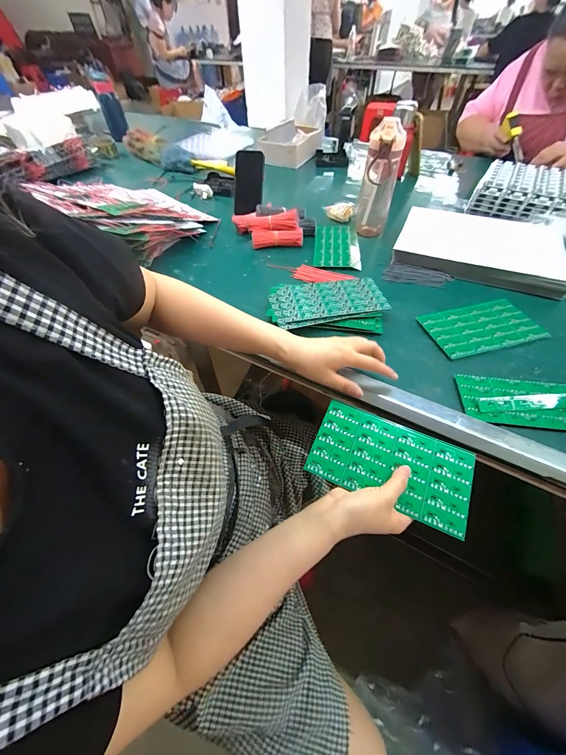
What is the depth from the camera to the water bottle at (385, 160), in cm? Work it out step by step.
Edge pixels: (399, 101), (361, 236)
True size across the line of sight ~ 31.4 cm
Size in the image = sqrt((399 - 361)**2 + (236 - 101)**2) = 140 px
Focal length ~ 290 px
Distance = focal length * true size / size in the image = 290 * 31.4 / 140 = 65.0 cm
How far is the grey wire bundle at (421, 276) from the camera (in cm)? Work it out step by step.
Edge pixels: (386, 267), (451, 281)
True size across the line of sight ~ 13.7 cm
Size in the image = sqrt((451 - 386)**2 + (281 - 267)**2) = 66 px
Distance = focal length * true size / size in the image = 290 * 13.7 / 66 = 60.2 cm
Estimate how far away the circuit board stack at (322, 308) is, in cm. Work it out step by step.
Edge pixels: (267, 315), (389, 304)
True size across the line of sight ~ 22.6 cm
Size in the image = sqrt((389 - 267)**2 + (315 - 304)**2) = 122 px
Distance = focal length * true size / size in the image = 290 * 22.6 / 122 = 53.7 cm
